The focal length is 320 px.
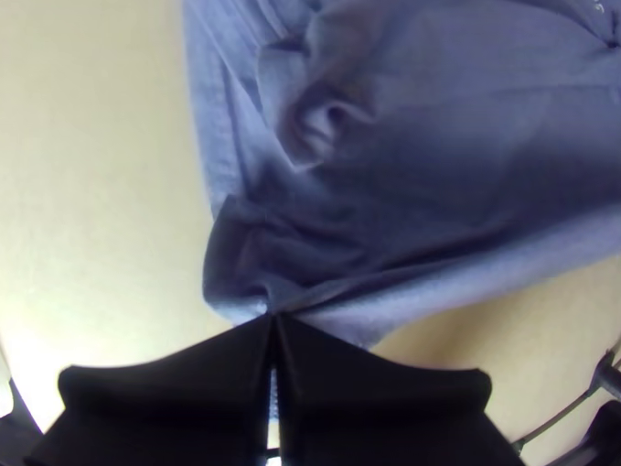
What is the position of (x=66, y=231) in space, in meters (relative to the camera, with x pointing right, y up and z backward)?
(-0.149, 0.002, -0.152)

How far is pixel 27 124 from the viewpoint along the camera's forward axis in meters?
0.14

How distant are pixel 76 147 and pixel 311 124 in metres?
0.14

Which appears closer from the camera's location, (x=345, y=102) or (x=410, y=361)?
(x=345, y=102)

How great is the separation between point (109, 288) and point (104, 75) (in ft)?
0.43

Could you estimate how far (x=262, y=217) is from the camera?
16.4cm

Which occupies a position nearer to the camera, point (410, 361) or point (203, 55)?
point (203, 55)

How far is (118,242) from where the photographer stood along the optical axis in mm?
157

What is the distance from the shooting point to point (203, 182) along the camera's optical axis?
0.16m

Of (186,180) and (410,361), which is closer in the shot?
(186,180)

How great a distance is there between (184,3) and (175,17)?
1.2cm

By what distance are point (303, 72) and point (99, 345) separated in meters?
0.21

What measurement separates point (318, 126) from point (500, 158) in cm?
12.3

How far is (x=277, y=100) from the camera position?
0.15 m

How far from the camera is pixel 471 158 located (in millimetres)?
174

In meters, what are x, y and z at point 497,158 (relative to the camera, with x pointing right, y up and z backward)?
(0.124, 0.048, -0.176)

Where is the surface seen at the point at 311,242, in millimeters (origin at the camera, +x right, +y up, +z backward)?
(1, -5, -168)

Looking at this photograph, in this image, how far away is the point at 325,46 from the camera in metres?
0.15

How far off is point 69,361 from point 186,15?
24.4cm

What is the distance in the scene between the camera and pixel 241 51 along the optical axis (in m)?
0.15

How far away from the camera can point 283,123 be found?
0.498ft
